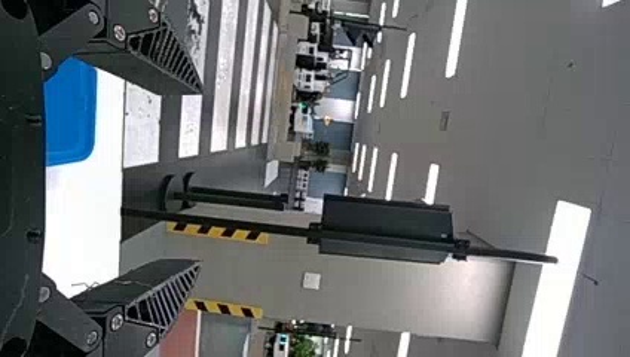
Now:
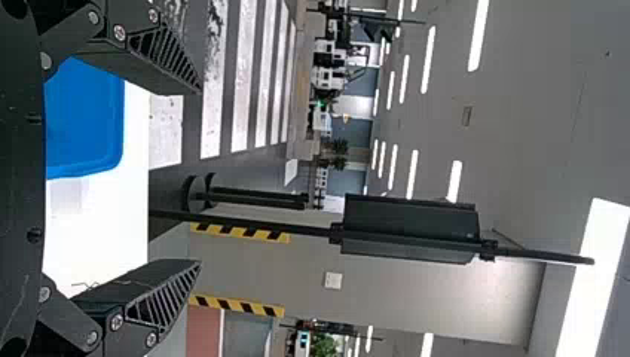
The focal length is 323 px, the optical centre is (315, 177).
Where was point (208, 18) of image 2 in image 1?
[189, 16]
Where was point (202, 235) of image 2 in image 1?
[179, 235]
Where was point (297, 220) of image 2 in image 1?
[276, 220]
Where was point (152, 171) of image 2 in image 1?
[127, 170]
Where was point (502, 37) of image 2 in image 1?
[478, 46]
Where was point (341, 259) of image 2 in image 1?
[319, 259]
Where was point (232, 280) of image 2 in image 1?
[209, 281]
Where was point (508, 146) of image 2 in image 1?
[482, 150]
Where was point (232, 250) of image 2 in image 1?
[210, 250]
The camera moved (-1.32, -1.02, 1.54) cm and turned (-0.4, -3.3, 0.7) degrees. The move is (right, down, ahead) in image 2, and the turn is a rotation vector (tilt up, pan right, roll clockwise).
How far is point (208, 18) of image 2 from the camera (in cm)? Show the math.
Same point in image 1: (189, 16)
Lens distortion: small
Corrected for the turn = (189, 16) rotated by (0.4, 3.3, -0.7) degrees = (208, 18)
Shift in x = 208 - 208 = 0 px, too small to triangulate
Estimated depth ≈ 231.6 cm
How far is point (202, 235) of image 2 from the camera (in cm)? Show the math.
Same point in image 1: (179, 235)
Lens distortion: small
Corrected for the turn = (179, 235) rotated by (0.4, 3.3, -0.7) degrees = (201, 233)
Shift in y = 233 - 235 = -2 px, too small to triangulate
Estimated depth ≈ 251.7 cm
